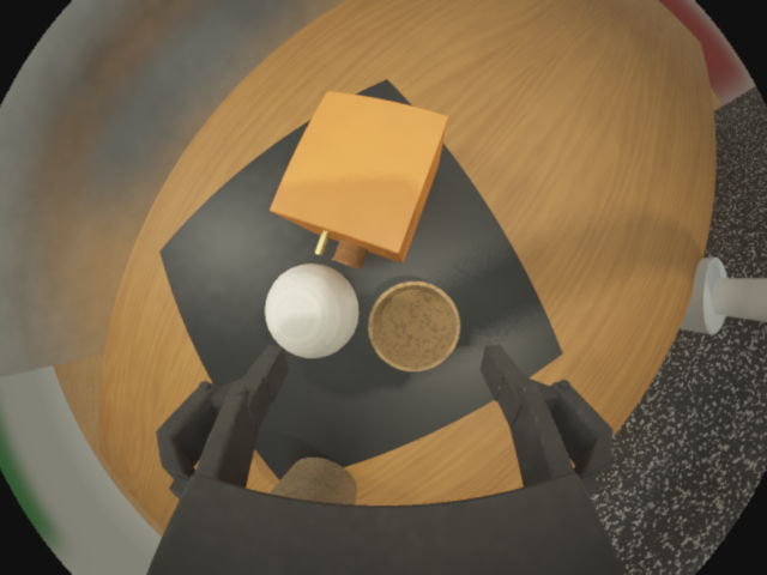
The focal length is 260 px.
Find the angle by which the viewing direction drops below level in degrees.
84
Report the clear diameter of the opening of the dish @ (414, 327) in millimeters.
50
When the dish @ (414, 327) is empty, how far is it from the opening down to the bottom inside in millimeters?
21
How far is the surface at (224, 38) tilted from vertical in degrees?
0
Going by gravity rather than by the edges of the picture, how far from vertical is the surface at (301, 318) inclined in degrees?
80
